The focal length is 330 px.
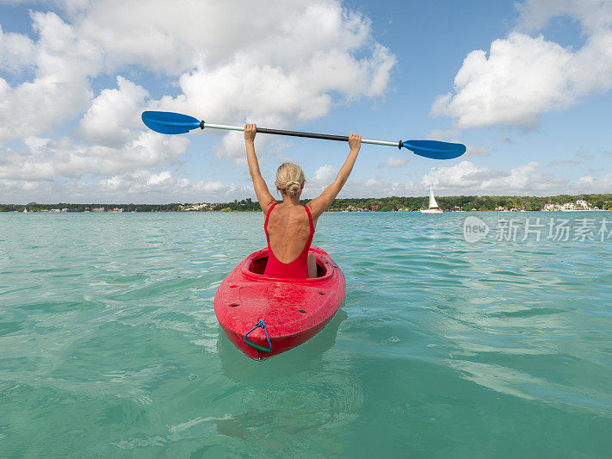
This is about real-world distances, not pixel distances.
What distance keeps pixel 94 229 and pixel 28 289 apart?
24.0 m

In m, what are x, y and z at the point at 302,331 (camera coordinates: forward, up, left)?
(3.14, -0.98, 0.03)

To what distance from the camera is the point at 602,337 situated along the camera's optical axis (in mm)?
3808

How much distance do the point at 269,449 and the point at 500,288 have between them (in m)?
5.69

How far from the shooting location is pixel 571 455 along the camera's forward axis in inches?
81.6

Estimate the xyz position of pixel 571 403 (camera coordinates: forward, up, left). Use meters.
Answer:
(2.58, -1.39, -2.12)

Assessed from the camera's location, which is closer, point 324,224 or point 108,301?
point 108,301

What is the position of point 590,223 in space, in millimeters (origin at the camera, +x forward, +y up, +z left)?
(36297, 650, -31963)

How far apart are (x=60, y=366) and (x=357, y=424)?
9.66ft

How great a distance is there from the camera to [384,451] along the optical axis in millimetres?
2141

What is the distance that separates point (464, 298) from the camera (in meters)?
5.56

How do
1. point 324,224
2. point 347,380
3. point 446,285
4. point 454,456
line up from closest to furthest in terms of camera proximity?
point 454,456 → point 347,380 → point 446,285 → point 324,224

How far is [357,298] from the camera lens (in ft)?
18.9

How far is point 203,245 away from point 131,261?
16.0ft

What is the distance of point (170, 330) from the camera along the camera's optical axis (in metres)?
4.20

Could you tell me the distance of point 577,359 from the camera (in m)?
3.29

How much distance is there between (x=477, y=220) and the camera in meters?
47.3

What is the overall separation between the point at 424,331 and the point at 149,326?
3575 millimetres

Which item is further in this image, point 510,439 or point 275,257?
point 275,257

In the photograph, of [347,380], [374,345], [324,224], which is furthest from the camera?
[324,224]

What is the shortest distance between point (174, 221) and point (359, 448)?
50.8 meters

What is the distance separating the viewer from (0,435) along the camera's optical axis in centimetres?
228

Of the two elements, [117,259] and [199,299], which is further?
[117,259]
